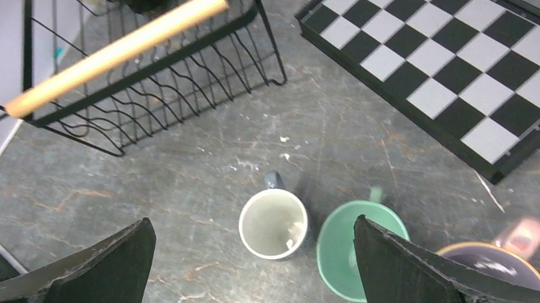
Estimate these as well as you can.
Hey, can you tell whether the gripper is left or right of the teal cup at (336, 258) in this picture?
left

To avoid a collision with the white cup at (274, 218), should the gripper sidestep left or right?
left

